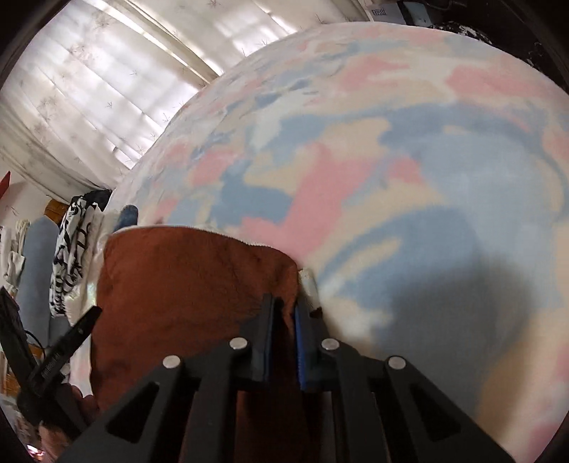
depth of the point at (409, 339) Answer: Approx. 3.2 in.
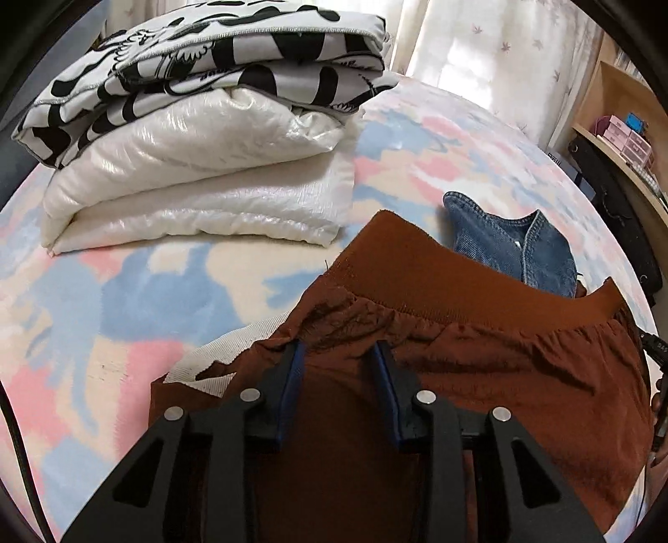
depth of the point at (399, 394) Answer: Approx. 3.2 in.
